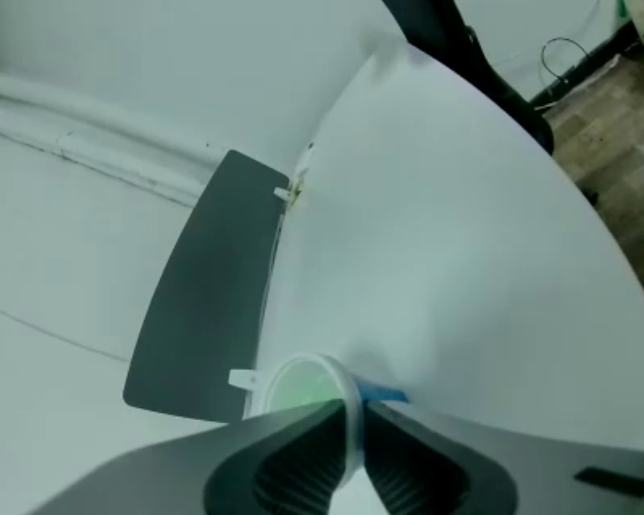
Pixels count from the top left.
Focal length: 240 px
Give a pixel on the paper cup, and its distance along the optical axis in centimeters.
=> <302, 385>, 13 centimetres
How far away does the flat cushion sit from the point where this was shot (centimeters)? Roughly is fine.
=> No flat cushion in view
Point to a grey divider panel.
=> <200, 291>
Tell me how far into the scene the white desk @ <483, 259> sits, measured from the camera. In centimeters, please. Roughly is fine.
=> Approx. 14 centimetres
